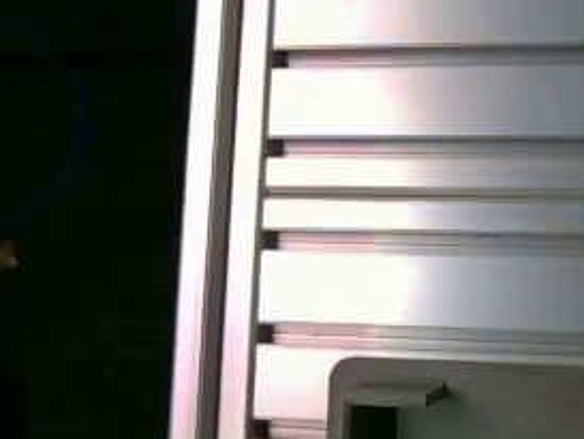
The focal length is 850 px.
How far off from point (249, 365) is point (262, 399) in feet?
0.050

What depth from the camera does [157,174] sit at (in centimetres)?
133.0

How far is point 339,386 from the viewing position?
34.9cm

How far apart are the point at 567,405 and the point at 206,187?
17.8 cm

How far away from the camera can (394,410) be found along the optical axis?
0.337 metres

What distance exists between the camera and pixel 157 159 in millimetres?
1332

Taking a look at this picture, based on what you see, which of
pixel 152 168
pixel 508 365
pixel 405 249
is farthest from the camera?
pixel 152 168

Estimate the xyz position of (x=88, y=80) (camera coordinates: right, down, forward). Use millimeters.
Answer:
(-310, -217, 1386)

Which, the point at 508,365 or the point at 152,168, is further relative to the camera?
the point at 152,168

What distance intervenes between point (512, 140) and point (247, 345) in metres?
0.141

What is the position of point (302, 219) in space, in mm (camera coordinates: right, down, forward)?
(5, 0, 367)

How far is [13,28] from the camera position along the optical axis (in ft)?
4.704

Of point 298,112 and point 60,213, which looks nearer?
point 298,112

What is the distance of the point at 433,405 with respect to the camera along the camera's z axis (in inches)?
13.19

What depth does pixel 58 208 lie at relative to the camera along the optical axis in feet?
4.529

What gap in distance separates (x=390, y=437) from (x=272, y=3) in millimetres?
193

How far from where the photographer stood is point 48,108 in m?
1.404

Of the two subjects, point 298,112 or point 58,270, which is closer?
point 298,112

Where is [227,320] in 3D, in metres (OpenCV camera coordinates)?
(-0.026, 0.043, 0.371)

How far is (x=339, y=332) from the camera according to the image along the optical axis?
359 mm

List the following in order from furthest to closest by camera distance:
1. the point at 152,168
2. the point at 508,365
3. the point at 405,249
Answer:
the point at 152,168, the point at 405,249, the point at 508,365

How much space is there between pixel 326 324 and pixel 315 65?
11.2cm

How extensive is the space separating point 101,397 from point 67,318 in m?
0.132
